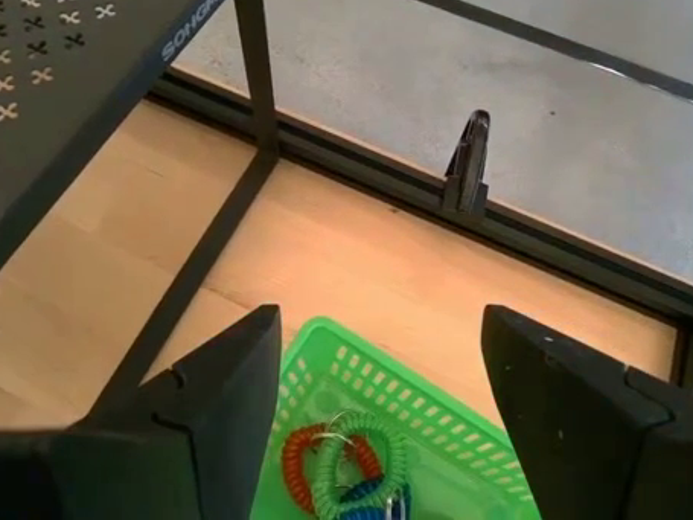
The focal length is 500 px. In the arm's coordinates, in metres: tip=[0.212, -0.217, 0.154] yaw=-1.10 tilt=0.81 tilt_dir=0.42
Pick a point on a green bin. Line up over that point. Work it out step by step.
Green bin: pixel (381, 420)
Going straight down, the gripper lands at: (347, 416)
Offset right in the picture ≈ 0.017 m
Offset up in the picture ≈ -0.001 m
Picture right, in the arm's axes = (cos(yaw), sin(yaw)) = (cos(-1.10), sin(-1.10)) = (0.454, -0.891)
Picture up, in the arm's axes = (-sin(yaw), cos(yaw)) = (0.891, 0.454)
Move = offset right * picture right + offset up * picture up = 0.017 * (0.454, -0.891) + (-0.001) * (0.891, 0.454) = (0.007, -0.016) m
Target = tip + move = (0.212, -0.217) + (0.007, -0.016) = (0.219, -0.233) m
Length of the move = sqrt(0.007^2 + (-0.016)^2) = 0.017 m
Lined up before the move (within 0.02 m)? 0.017 < 0.02, so yes
